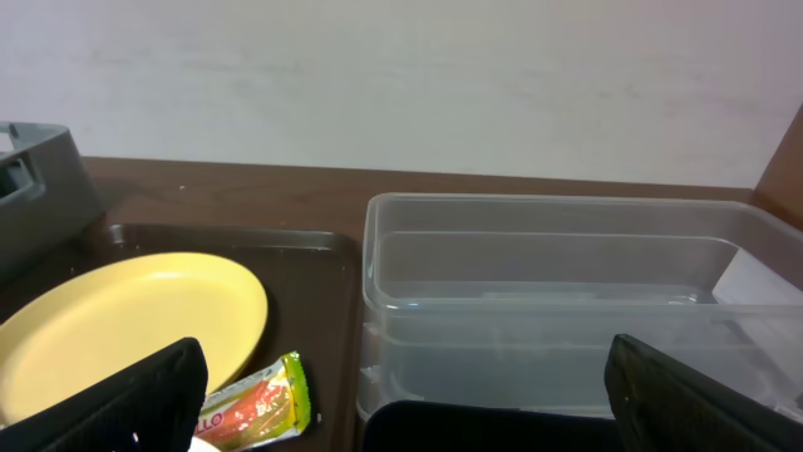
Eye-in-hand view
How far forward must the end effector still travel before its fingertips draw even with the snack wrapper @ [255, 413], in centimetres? 10.8 centimetres ahead.
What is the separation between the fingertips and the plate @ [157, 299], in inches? Around 13.0 inches to the plate @ [157, 299].
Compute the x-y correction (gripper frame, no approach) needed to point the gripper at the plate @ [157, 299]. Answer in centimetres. Aligning the claw with the plate @ [157, 299] in the gripper's frame takes 20.9 centimetres to the left and 13.3 centimetres down.
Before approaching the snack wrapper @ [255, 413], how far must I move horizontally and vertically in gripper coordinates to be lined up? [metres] Aligning the claw with the snack wrapper @ [255, 413] in the gripper's own frame takes 0.089 metres to the left and 0.140 metres down.
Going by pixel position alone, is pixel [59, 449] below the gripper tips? Yes.
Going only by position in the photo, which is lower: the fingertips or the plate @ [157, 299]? In the photo, the fingertips appear lower than the plate @ [157, 299].
